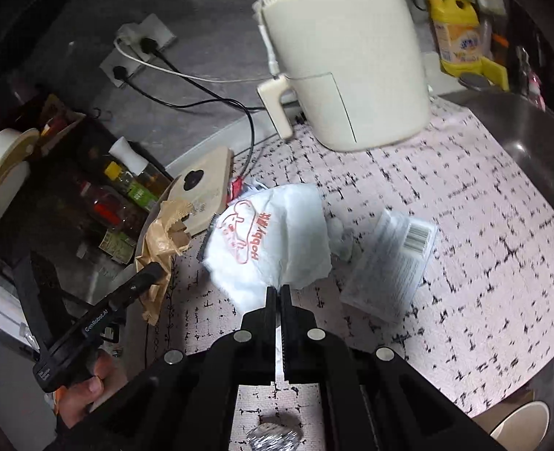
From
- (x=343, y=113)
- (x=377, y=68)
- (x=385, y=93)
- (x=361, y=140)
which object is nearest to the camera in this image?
(x=377, y=68)

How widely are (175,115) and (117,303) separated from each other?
449 mm

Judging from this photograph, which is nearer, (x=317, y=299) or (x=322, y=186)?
(x=317, y=299)

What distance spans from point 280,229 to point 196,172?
1.209 ft

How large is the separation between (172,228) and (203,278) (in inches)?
6.09

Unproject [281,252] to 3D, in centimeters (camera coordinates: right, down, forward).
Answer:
(0.2, 1.6, 13.2)

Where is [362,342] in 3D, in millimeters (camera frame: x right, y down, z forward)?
(79, 108, 176)

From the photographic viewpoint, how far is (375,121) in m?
0.253

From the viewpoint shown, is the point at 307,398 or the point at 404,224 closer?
the point at 307,398

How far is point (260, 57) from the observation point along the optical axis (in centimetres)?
36.4

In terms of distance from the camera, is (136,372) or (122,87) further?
(122,87)

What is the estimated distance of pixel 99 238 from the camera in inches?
15.49

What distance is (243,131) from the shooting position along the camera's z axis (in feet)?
1.581

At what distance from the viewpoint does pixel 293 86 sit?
0.893ft

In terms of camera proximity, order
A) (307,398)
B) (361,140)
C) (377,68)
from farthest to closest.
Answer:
(361,140) > (377,68) > (307,398)

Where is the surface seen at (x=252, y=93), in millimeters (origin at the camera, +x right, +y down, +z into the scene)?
(-53, -289, 428)

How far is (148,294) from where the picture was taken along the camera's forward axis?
7.63 inches

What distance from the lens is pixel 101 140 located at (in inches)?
15.72

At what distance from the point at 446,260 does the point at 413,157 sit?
0.154m

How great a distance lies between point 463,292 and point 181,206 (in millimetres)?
271

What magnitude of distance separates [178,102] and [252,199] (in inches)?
16.62

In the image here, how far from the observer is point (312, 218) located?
0.469 ft

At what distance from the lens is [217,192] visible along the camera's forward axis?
14.74 inches
